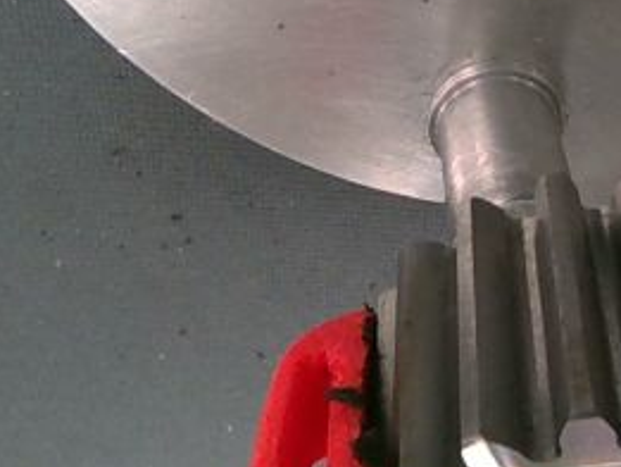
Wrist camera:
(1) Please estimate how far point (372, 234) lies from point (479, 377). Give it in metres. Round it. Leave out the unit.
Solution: 0.07
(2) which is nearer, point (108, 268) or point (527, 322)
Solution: point (527, 322)
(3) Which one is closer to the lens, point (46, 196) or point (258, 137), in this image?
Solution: point (258, 137)
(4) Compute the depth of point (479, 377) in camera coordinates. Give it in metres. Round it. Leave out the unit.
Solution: 0.07
